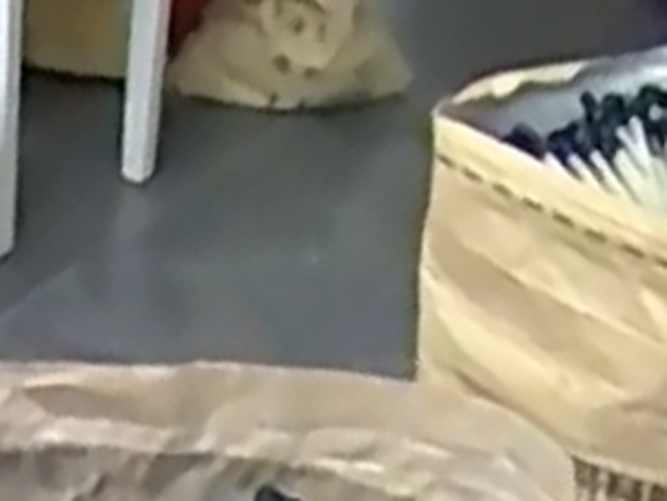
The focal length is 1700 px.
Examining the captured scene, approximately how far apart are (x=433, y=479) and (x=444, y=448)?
0.066ft

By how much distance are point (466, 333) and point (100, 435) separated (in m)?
0.492

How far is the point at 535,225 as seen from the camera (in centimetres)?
103.8

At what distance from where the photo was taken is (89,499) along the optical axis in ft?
2.378

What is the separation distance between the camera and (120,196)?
8.576 ft

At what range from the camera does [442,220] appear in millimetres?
1137

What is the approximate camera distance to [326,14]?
286.0 cm

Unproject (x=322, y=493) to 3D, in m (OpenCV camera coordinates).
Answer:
(-0.005, 0.103, 0.718)

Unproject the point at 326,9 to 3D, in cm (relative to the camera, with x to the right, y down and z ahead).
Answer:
(-1.2, -40.0, 285.1)

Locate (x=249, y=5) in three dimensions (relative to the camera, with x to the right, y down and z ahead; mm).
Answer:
(-146, -423, 2951)

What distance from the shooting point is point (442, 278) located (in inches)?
45.59

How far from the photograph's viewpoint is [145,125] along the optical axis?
2632 millimetres

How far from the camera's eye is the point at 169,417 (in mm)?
691

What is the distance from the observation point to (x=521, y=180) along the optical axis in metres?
1.039

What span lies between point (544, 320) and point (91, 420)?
0.437 m

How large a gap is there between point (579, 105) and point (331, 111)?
5.790ft

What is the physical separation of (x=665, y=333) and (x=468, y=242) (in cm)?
15.5

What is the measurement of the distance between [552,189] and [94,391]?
41.6 cm
